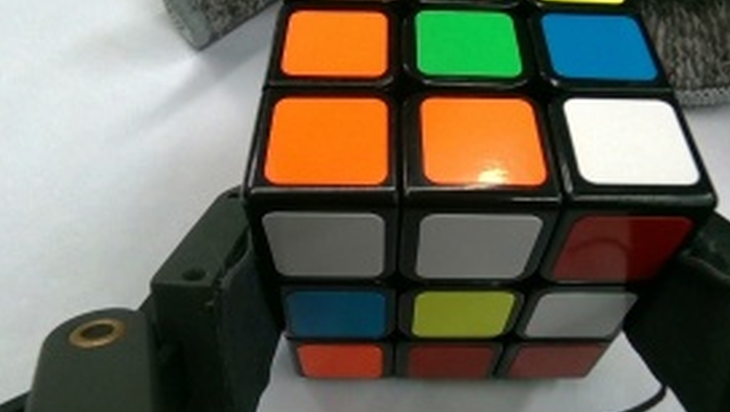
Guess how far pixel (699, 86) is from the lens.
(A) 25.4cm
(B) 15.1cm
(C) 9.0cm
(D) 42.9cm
B
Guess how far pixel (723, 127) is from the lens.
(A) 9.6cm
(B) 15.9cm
B
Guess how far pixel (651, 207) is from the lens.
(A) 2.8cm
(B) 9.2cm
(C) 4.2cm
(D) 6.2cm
D
